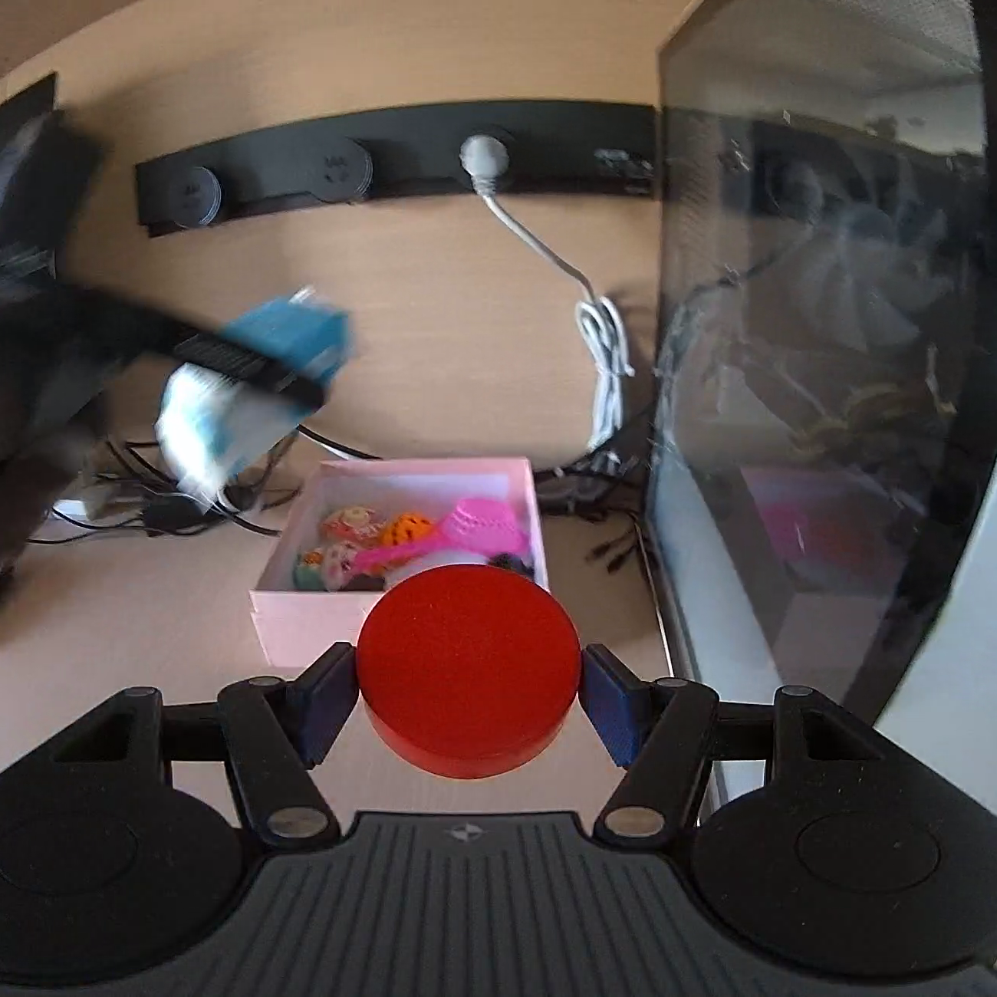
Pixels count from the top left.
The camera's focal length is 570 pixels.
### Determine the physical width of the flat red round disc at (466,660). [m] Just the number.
0.047

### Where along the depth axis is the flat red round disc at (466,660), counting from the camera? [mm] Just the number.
118

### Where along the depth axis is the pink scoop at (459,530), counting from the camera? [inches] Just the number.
19.1

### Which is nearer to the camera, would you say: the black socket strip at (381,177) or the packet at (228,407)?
packet

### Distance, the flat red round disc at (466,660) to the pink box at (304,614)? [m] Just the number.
0.263

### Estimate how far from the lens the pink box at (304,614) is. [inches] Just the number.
14.1

